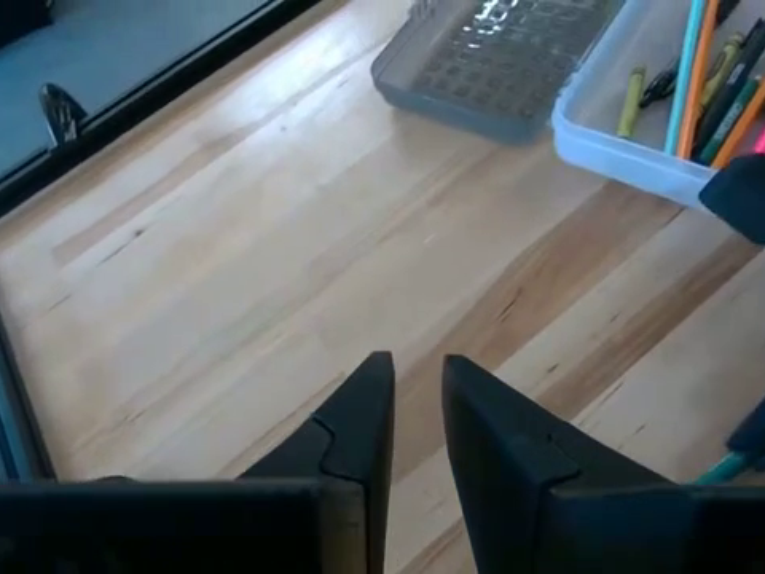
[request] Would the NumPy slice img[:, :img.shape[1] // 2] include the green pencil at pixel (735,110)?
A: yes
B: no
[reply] B
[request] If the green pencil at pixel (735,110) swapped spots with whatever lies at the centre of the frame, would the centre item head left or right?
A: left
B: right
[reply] B
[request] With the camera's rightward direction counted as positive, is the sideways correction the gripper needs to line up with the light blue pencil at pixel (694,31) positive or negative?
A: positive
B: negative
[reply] A
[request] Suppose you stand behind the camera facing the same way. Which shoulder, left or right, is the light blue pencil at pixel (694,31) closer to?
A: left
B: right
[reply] B
